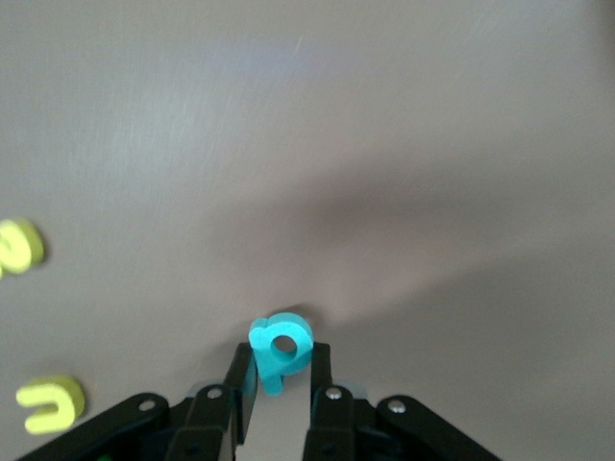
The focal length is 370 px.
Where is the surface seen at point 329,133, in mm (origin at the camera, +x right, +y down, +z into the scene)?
(8, -42, 157)

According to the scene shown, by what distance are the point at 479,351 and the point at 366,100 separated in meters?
0.126

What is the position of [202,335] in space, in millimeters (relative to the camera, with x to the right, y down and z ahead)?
(-50, 48, 172)

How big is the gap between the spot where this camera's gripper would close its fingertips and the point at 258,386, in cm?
2.2

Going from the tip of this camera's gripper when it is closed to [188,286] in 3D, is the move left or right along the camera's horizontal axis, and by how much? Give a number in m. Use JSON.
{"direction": "left", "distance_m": 0.044}

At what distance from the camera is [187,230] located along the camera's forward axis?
16.4 centimetres

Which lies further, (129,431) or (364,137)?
(364,137)

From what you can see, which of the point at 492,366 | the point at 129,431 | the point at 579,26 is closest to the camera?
the point at 129,431

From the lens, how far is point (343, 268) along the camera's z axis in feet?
0.548

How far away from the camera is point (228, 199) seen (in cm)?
16.2

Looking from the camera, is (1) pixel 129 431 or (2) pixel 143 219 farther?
(2) pixel 143 219

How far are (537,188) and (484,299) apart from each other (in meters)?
0.054

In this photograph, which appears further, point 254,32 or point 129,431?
point 254,32

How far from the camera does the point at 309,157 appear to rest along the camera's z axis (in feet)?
0.522

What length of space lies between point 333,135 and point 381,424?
11.0 centimetres

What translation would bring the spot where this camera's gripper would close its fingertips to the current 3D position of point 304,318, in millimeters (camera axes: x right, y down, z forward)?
(8, -20, 7)

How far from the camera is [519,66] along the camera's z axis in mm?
153

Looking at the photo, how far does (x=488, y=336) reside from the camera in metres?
0.172

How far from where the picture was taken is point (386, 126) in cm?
15.7

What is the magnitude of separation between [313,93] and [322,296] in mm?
88

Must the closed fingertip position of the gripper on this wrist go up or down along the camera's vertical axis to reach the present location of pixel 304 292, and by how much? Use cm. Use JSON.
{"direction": "up", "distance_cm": 3.2}

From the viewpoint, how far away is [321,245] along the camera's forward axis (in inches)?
6.51

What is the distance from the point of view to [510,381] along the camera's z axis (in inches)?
6.94

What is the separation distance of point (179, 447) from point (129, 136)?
0.407 ft

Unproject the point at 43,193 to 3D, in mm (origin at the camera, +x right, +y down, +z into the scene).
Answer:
(-117, -17, 161)

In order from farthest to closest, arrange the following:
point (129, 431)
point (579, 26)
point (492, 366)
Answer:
point (492, 366) → point (579, 26) → point (129, 431)

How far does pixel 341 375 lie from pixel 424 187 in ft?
0.311
